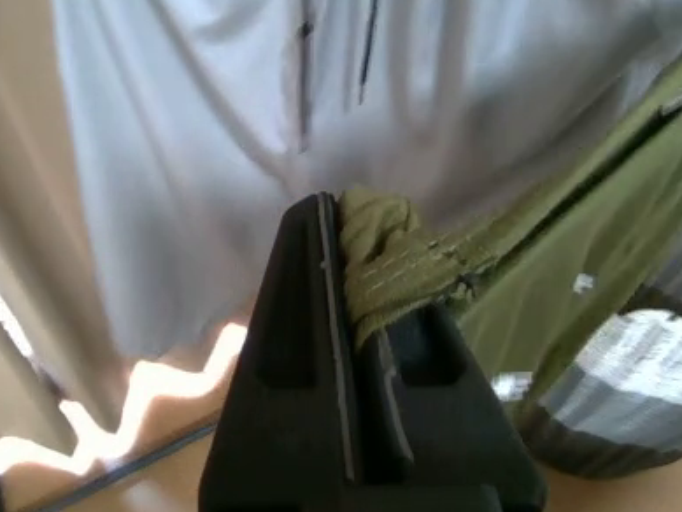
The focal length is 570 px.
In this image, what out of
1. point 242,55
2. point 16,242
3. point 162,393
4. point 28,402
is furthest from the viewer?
point 162,393

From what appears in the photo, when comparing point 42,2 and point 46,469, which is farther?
point 46,469

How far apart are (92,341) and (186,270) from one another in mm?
212

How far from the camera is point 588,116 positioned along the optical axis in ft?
1.345

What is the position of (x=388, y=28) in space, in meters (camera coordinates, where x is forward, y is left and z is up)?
(0.404, -0.033, 0.163)

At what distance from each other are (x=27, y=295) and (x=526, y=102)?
56.0cm

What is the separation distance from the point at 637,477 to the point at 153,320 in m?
0.798

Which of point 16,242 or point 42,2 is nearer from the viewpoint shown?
point 42,2

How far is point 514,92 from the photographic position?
396 mm

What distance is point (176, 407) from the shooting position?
98.9 centimetres

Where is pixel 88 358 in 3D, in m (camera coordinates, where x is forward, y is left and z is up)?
(0.799, 0.369, -0.149)

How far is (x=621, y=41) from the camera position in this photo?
34.7 cm

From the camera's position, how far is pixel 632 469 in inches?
35.61

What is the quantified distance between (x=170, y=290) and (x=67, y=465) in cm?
43.8

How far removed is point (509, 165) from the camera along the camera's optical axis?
1.471ft

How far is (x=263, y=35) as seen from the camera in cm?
42.4

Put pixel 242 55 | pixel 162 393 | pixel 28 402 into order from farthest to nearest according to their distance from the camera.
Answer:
pixel 162 393 → pixel 28 402 → pixel 242 55

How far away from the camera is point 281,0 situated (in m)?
0.399

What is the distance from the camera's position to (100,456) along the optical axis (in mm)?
927

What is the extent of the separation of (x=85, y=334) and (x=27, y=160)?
0.994ft

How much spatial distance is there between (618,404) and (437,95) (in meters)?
0.537

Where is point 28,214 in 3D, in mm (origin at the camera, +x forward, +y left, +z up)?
(581, 337, 45)
